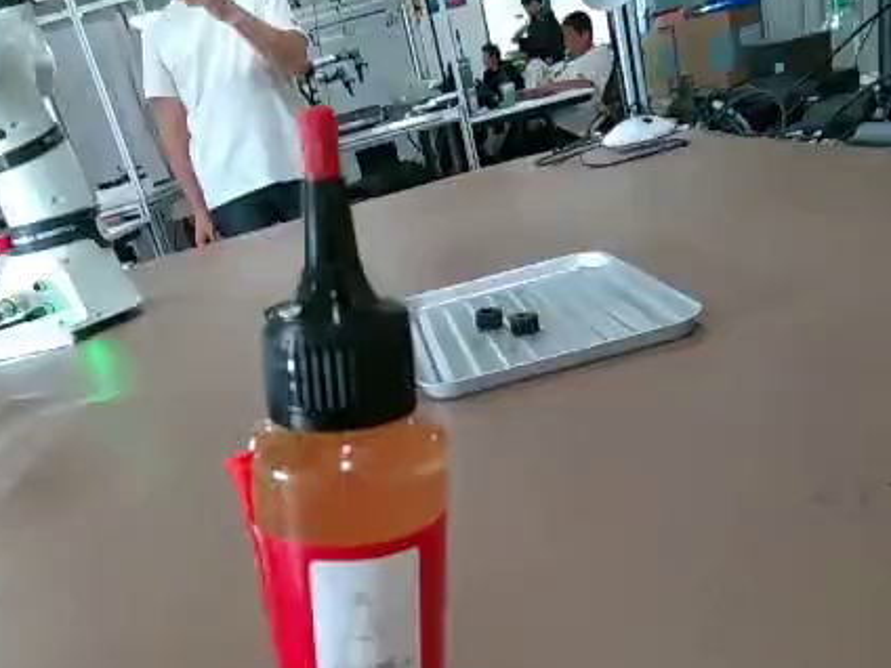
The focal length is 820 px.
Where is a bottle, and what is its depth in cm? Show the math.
Position in the image: (349, 551)
Edges: (249, 507), (446, 507)
Span in the image = 446 - 249 = 197 px
True span ≈ 2.9 cm
Depth = focal length × true span / span in the image = 820 × 2.9 / 197 = 12.1 cm
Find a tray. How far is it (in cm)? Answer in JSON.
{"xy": [633, 299], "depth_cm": 61.5}
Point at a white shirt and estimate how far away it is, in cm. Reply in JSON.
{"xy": [223, 89], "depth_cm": 225.2}
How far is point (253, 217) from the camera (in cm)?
236.9
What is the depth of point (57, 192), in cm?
101.9
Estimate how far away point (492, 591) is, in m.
0.323
